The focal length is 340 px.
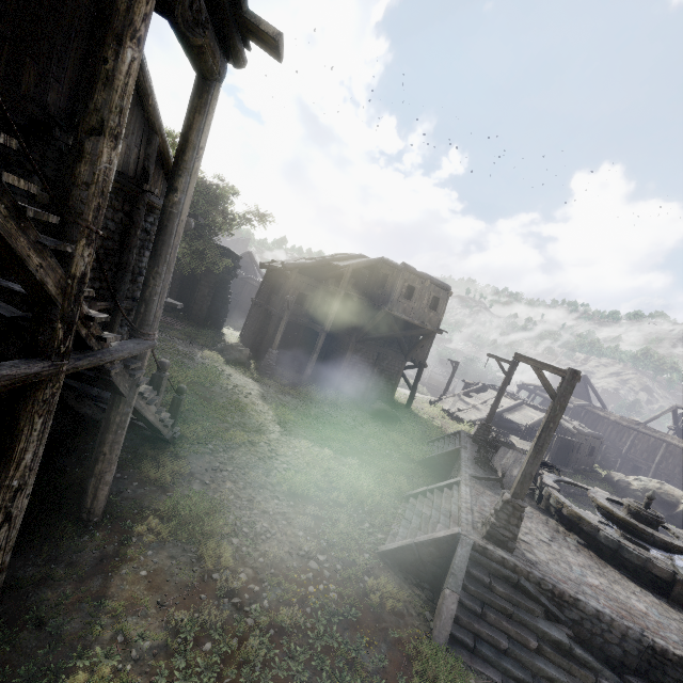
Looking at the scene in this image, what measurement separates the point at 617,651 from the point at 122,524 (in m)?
10.7

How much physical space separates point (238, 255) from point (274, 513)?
73.8 feet

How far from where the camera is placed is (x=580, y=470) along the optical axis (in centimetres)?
2808

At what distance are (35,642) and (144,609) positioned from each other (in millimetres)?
1345

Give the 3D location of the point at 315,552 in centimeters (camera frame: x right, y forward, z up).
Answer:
(-62, 807, -498)

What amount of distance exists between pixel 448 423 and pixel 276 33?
26915mm

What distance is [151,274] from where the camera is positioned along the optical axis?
6152mm

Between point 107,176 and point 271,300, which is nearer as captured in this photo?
point 107,176

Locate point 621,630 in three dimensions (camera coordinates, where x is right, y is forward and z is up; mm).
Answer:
(5928, 7227, -6109)

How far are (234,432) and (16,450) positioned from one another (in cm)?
812

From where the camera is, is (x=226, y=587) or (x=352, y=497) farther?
(x=352, y=497)

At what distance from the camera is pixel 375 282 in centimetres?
2288

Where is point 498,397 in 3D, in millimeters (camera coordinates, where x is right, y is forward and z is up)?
(8297, 18000, -2953)

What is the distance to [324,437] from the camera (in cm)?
1541

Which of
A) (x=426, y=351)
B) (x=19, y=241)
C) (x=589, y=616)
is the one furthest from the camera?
(x=426, y=351)

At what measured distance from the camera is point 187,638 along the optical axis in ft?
17.6

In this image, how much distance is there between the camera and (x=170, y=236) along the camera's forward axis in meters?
6.10

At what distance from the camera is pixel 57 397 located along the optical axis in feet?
14.1

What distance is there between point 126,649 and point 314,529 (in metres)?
4.75

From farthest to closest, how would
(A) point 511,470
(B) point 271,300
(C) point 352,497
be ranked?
(B) point 271,300, (A) point 511,470, (C) point 352,497

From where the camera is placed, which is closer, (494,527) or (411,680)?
(411,680)

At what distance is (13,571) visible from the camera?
5.37 metres

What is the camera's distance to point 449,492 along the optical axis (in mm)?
11633
